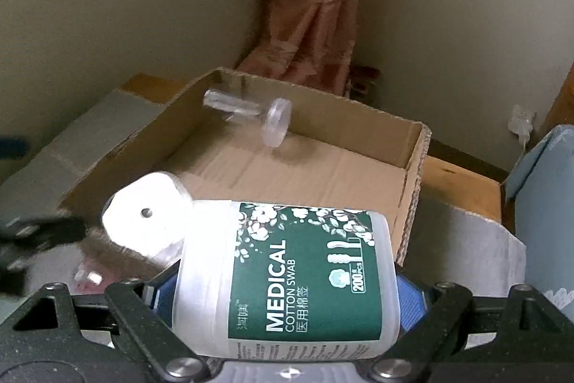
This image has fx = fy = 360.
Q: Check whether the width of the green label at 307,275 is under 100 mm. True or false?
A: true
